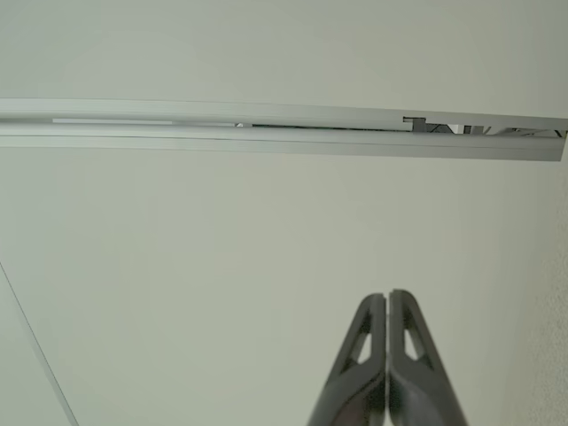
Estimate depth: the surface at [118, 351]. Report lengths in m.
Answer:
0.862 meters or so.
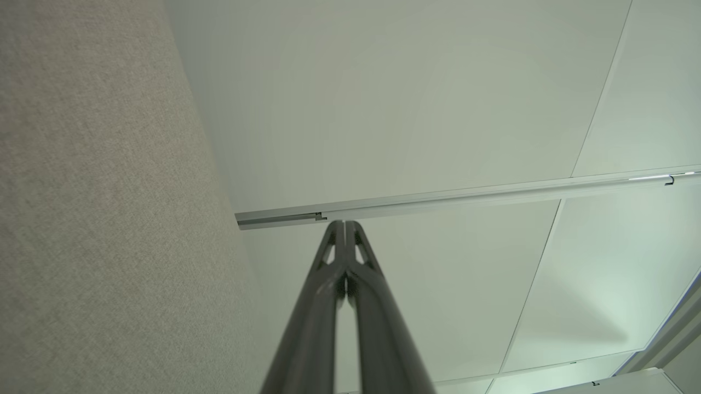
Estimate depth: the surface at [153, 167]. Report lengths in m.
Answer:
0.226 meters or so.
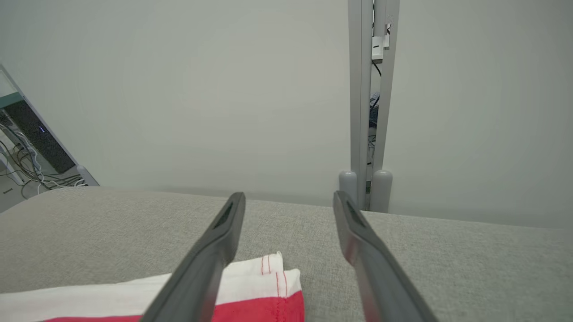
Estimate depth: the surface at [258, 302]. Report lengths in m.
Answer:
0.175 meters or so.
